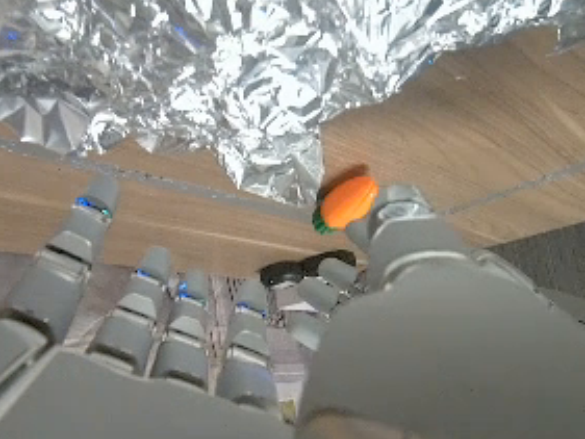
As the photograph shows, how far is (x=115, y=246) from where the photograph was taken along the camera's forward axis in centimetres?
55.6

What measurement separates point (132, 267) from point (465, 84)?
0.483 metres

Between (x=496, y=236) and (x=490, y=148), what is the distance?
33.1 centimetres

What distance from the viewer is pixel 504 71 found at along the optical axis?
1.175 ft

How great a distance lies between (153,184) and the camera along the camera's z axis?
412mm

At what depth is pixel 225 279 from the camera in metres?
0.773

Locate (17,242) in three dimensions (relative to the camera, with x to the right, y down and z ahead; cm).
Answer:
(-32.2, 2.4, 49.6)

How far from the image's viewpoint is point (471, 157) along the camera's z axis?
469mm

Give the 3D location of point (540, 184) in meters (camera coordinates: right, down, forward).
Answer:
(0.264, -0.031, 0.571)

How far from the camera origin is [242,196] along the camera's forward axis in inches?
18.42

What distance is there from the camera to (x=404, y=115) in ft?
1.213

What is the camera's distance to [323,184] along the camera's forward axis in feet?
1.530

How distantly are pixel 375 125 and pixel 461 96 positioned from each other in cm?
5.9

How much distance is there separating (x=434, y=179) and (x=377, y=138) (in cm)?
13.0

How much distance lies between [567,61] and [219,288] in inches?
20.90

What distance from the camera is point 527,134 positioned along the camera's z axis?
45.8 cm

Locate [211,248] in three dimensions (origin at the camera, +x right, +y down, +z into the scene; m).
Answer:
(-0.112, 0.038, 0.614)
